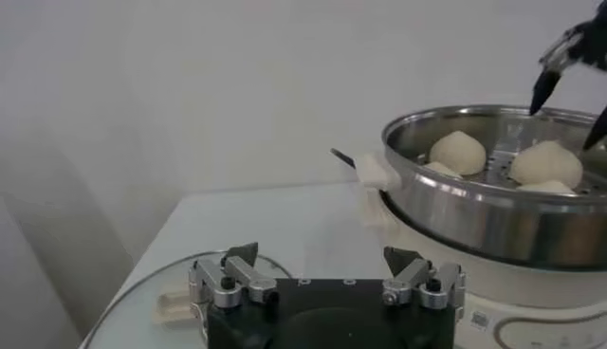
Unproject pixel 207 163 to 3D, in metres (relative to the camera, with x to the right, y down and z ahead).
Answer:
(-0.228, -0.029, 0.726)

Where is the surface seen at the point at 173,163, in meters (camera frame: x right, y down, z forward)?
(-0.307, -0.029, 0.724)

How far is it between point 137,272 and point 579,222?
0.575 meters

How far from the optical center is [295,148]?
0.716m

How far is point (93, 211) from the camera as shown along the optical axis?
77.5 cm

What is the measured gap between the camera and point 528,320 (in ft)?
0.941

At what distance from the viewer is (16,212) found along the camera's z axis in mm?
768

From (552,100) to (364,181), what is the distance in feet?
1.986

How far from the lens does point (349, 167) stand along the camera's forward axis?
738 mm

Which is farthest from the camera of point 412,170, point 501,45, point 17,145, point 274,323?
point 17,145

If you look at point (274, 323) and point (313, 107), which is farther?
point (313, 107)

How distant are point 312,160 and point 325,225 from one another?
0.182 meters

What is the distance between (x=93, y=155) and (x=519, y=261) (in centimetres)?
81.1

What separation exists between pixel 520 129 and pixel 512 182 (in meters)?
0.098

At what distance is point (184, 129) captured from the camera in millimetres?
691

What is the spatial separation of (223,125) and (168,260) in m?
0.303

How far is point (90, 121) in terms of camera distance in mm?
677

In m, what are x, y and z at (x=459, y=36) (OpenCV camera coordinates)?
(0.304, -0.274, 0.609)

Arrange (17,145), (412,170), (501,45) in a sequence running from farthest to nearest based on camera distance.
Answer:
(17,145) > (501,45) > (412,170)

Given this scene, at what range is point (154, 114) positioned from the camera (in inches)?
26.55

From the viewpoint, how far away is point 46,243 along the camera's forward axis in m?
0.813

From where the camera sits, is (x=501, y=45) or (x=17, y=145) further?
(x=17, y=145)

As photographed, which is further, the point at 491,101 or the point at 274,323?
the point at 491,101
